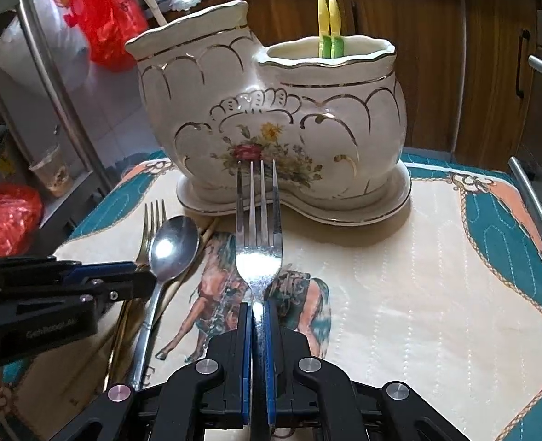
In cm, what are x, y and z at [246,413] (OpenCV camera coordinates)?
(-0.6, 5.1, 6.2)

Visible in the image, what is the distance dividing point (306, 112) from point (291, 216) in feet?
0.307

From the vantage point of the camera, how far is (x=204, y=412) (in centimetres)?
6.1

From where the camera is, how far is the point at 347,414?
5.6 centimetres

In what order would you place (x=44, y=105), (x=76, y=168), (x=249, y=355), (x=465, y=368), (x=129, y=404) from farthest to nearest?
1. (x=44, y=105)
2. (x=76, y=168)
3. (x=465, y=368)
4. (x=249, y=355)
5. (x=129, y=404)

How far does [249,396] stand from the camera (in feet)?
0.226

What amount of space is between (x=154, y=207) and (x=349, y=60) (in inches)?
8.46

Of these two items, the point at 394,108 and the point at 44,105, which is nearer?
the point at 394,108

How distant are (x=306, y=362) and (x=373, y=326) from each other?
0.078 metres

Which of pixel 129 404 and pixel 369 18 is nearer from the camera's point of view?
pixel 129 404

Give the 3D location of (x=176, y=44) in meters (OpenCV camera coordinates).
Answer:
(-0.050, -0.097, 0.127)

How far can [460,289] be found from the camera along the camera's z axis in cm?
14.1

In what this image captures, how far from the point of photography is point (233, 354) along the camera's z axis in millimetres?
85

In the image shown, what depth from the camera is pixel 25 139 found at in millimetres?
553

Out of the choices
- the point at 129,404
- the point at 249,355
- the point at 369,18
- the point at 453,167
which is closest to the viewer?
the point at 129,404

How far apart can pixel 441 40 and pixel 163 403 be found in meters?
1.077

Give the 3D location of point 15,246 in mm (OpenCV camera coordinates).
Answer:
(-412, 32, 318)

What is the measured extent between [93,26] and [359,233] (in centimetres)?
95.2

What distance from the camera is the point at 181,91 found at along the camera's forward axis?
0.143 m

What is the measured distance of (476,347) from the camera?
113 millimetres

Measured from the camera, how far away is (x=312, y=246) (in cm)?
19.0

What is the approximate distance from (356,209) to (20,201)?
545 mm

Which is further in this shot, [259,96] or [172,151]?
[172,151]
